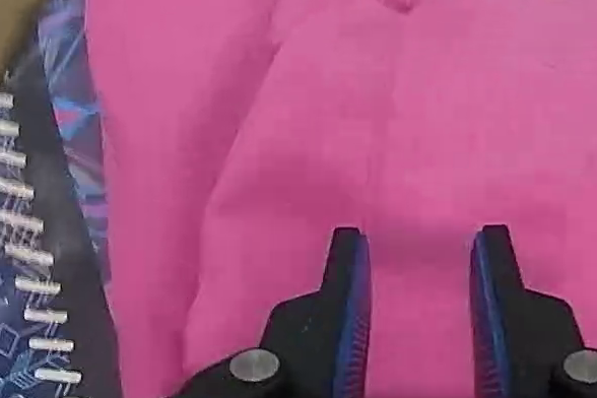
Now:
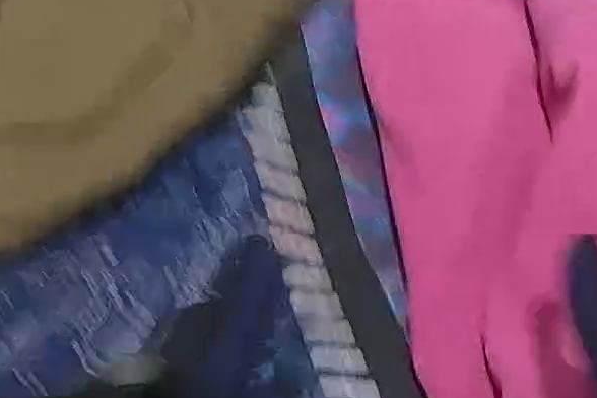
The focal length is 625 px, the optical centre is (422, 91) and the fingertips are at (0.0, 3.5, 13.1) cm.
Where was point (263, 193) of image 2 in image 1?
out of view
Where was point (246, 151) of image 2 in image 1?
out of view
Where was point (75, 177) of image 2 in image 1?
out of view
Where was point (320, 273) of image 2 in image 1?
[48, 278]
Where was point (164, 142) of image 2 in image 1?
out of view
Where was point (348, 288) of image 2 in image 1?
[72, 292]
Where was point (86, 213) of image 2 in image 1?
out of view
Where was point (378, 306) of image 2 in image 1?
[97, 308]
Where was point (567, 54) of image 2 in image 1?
[290, 17]
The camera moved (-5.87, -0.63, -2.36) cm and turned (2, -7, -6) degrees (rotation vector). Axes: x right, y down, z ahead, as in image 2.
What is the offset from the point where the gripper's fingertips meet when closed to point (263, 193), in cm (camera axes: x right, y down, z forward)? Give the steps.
Match in image 1: out of view, so can't triangulate
Depth by eye ≈ 18.5 cm
Right of the camera ≈ -4.9 cm
Down from the camera ≈ 3.1 cm
Offset = (right, down, depth) − fingertips = (-4.9, 3.1, 18.5) − (0.0, 3.5, 13.1) = (-4.9, -0.4, 5.4) cm
Is that point where the fingertips would close? no
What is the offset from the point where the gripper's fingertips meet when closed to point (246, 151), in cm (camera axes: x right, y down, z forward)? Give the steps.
Match in image 1: out of view, so can't triangulate
Depth by eye ≈ 19.2 cm
Right of the camera ≈ -5.6 cm
Down from the camera ≈ 1.9 cm
Offset = (right, down, depth) − fingertips = (-5.6, 1.9, 19.2) − (0.0, 3.5, 13.1) = (-5.6, -1.6, 6.1) cm
Is that point where the fingertips would close? no
